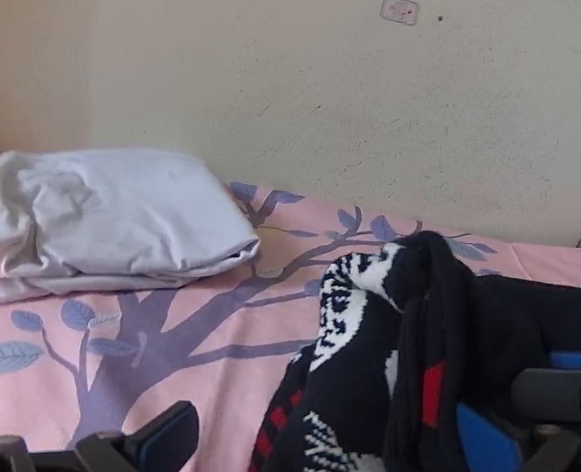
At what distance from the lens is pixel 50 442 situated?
0.504 feet

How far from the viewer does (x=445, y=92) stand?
1.391 ft

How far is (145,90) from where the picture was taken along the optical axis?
0.43 metres

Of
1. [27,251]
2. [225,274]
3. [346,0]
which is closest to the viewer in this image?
[27,251]

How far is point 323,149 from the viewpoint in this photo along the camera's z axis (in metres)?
0.45

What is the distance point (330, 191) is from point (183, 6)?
0.24m

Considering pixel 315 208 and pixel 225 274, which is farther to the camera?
pixel 315 208

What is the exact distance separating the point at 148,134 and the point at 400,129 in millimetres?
249

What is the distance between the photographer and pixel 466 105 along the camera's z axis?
0.43 metres

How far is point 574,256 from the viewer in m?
0.44

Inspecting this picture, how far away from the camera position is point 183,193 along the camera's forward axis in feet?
1.10

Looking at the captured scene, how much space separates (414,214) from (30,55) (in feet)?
1.45

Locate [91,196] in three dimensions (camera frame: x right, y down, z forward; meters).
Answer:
(-0.152, -0.034, 0.336)

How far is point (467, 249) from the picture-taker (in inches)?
16.87

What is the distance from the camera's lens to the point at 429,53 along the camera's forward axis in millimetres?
410

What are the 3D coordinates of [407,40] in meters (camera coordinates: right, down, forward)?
(0.107, -0.188, 0.407)

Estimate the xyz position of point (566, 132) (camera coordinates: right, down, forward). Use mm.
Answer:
(288, -119, 426)

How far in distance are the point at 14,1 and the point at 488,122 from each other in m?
0.51

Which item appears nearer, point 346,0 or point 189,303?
point 189,303

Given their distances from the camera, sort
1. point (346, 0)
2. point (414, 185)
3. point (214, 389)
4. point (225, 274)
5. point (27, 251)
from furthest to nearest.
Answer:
point (414, 185) → point (346, 0) → point (225, 274) → point (27, 251) → point (214, 389)

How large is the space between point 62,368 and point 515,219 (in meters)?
0.45

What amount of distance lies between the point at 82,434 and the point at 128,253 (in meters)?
0.13

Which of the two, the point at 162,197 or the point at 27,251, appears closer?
the point at 27,251
